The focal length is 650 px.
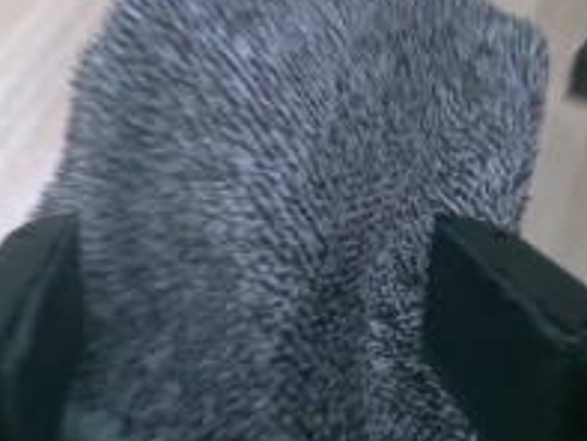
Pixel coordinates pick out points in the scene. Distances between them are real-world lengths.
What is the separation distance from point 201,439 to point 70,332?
25 mm

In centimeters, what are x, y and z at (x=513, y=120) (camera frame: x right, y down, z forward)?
(4.2, -2.0, 13.5)

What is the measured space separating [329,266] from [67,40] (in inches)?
3.95

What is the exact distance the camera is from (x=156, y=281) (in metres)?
0.101

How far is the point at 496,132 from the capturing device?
13.3 centimetres

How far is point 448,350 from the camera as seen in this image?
0.293 ft

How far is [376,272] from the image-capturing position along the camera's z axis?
4.29 inches

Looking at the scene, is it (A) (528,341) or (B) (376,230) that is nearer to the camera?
(A) (528,341)

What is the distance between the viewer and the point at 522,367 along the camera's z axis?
7.3 centimetres

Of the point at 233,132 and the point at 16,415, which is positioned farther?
the point at 233,132

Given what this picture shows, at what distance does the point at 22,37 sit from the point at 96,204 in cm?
7.9

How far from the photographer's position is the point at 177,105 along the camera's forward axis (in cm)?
11.2

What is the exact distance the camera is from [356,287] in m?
0.107

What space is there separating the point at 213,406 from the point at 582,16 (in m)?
0.176

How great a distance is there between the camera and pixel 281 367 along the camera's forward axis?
3.85 inches

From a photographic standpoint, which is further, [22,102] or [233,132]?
[22,102]

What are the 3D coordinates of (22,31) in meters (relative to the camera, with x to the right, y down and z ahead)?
(-0.070, -0.049, 0.159)

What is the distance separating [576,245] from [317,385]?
0.102m

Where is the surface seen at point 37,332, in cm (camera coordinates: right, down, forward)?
(-2.8, 1.2, 6.8)

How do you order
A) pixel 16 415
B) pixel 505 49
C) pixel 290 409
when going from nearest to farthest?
pixel 16 415 → pixel 290 409 → pixel 505 49

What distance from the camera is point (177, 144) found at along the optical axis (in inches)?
4.28

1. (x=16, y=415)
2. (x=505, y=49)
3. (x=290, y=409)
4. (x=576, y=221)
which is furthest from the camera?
(x=576, y=221)

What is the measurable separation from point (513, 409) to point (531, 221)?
0.107 meters
